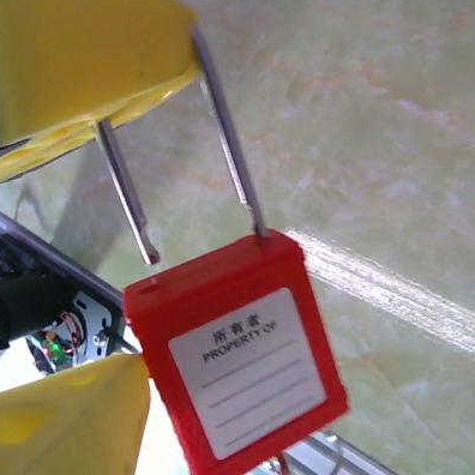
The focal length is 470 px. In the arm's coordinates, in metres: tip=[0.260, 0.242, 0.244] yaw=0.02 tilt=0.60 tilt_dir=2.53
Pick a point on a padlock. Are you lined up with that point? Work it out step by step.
Padlock: pixel (227, 325)
Going straight down, the gripper lands at: (337, 351)
Offset right in the image: about -0.018 m
Offset up in the image: about 0.008 m
Image right, in the arm's axes = (cos(yaw), sin(yaw)) = (cos(0.02), sin(0.02)) = (1.000, 0.020)
Image up, in the arm's axes = (-sin(yaw), cos(yaw)) = (-0.020, 1.000)
Move = offset right * image right + offset up * image up = -0.018 * (1.000, 0.020) + 0.008 * (-0.020, 1.000) = (-0.018, 0.008) m
Target = tip + move = (0.260, 0.242) + (-0.018, 0.008) = (0.242, 0.250) m
Distance to move = sqrt((-0.018)^2 + 0.008^2) = 0.01970 m
Lined up (within 0.02 m)? 0.01970 < 0.02, so yes
